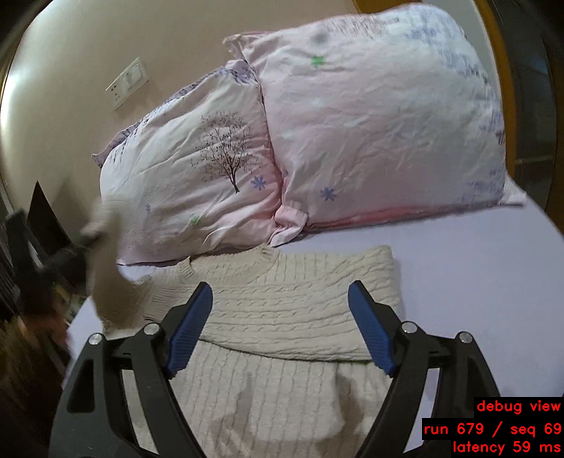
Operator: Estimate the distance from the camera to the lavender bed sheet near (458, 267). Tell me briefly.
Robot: Roughly 227 millimeters.
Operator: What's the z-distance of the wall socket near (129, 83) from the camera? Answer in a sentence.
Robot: That's 404 millimeters.
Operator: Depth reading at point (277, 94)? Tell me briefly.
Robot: Close to 317 millimeters.
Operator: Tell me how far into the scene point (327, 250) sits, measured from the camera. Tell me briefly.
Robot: 363 millimeters, roughly.
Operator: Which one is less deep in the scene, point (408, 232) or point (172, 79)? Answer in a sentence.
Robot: Point (408, 232) is closer to the camera.
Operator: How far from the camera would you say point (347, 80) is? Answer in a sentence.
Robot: I'd say 248 millimeters.
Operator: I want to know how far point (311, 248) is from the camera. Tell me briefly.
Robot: Approximately 377 millimeters.
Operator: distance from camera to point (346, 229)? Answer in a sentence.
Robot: It's 389 millimeters away.
